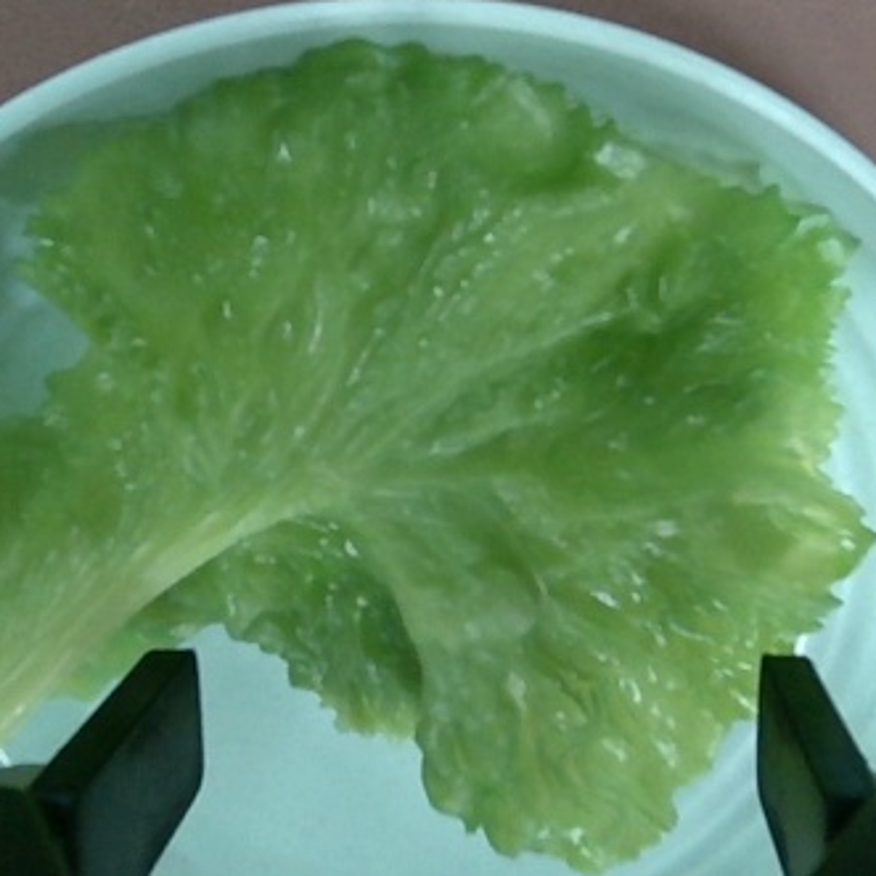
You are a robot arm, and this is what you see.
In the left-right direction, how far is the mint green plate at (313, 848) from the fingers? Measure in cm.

Looks like 3.1 centimetres left.

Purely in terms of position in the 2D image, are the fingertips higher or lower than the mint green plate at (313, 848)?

In the 2D image, the fingertips appear higher than the mint green plate at (313, 848).

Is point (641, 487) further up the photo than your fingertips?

Yes.

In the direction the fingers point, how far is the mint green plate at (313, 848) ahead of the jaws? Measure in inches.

0.7 inches along the approach axis.

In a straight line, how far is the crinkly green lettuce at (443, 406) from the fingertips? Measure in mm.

It measures 53 millimetres.

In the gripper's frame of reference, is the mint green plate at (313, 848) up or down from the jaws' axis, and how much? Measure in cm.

Shift 3.3 centimetres down.

